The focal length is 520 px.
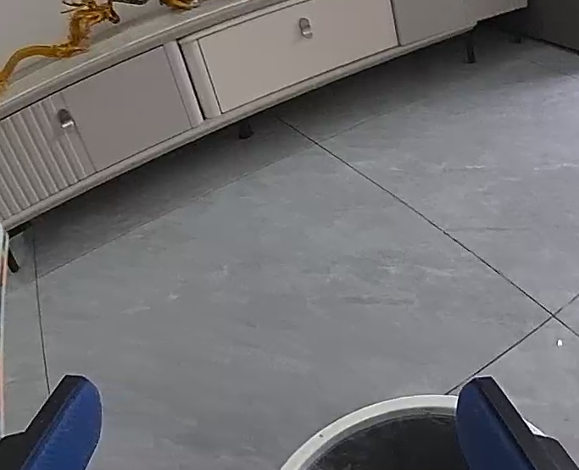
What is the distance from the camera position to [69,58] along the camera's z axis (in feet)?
3.818

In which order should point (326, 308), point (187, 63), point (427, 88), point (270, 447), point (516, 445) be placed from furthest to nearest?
point (427, 88), point (187, 63), point (326, 308), point (270, 447), point (516, 445)

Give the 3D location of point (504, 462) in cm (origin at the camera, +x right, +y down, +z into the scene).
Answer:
(4.0, 4.2, 8.5)

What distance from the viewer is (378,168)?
1203mm

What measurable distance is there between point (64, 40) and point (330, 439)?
1301 mm

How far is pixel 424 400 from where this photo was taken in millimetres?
411

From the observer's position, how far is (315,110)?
1517 millimetres

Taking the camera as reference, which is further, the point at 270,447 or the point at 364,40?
the point at 364,40

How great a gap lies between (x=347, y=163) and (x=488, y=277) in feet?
1.652

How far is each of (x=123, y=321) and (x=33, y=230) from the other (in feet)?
1.899

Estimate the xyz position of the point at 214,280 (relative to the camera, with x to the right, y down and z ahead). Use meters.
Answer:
(-0.148, 0.090, 1.017)

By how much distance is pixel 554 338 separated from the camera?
723mm

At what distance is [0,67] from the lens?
1227mm

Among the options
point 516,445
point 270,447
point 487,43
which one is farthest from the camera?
point 487,43

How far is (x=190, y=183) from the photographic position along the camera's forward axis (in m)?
1.341

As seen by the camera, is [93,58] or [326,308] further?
[93,58]

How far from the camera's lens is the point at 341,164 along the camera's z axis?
49.38 inches

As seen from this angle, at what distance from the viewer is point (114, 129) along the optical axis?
1.185 metres

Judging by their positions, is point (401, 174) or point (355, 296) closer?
point (355, 296)

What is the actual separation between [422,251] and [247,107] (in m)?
0.634

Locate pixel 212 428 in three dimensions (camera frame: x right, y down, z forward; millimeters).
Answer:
(-115, 291, 742)

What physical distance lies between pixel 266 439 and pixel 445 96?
43.43 inches

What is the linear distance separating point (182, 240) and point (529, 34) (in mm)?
1411
